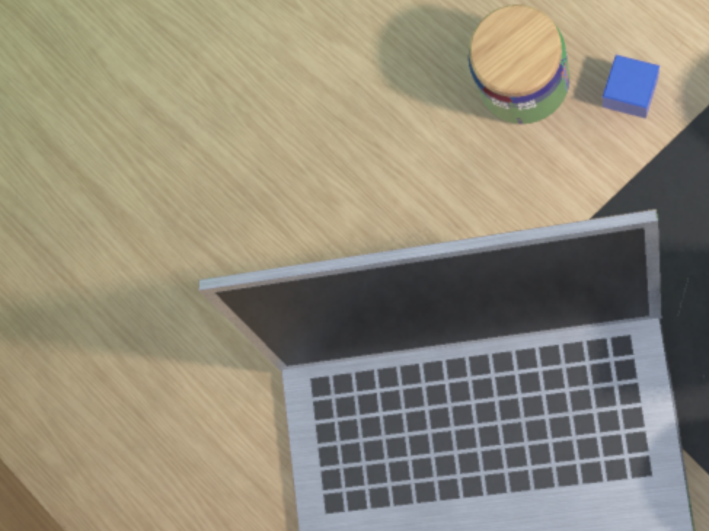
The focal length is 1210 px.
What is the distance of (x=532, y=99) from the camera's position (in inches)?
36.71

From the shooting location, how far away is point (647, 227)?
789 mm

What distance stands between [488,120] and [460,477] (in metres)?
0.297

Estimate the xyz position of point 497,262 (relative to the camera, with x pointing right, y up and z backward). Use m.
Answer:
(0.098, 0.002, -0.827)

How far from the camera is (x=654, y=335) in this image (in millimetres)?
950

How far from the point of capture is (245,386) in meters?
1.030

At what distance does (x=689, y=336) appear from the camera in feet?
3.135

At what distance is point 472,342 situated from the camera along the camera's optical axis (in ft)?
3.208

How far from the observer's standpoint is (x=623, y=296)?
900mm

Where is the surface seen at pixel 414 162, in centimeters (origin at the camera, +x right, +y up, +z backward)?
(5.0, 8.7, -102.3)

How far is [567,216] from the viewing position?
3.246ft

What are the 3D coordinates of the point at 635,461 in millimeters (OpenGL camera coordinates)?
(219, -153, -940)

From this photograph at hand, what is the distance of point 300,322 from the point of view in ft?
2.985

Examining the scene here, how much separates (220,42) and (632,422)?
1.584ft
